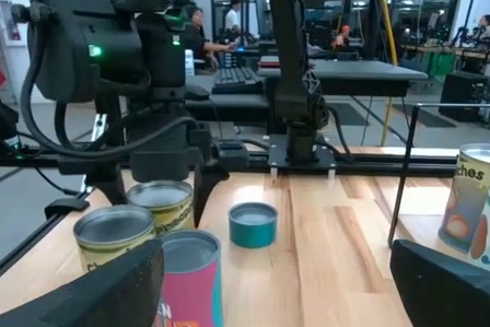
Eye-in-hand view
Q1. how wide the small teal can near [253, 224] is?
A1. 6.1 centimetres.

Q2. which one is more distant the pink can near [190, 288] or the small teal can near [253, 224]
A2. The small teal can.

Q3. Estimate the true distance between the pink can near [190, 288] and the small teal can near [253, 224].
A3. 17.3 centimetres.

